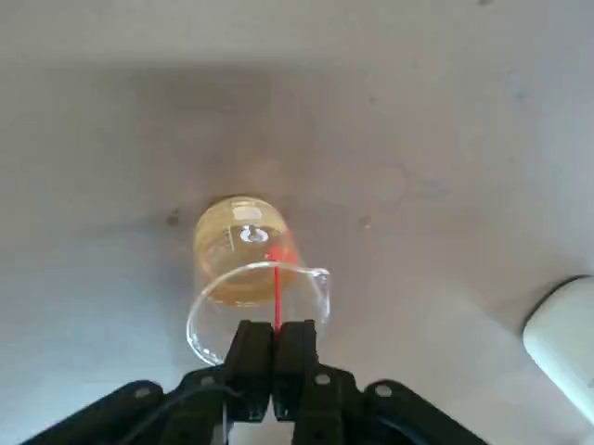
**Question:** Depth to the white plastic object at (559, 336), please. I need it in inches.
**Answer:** 15.1 in

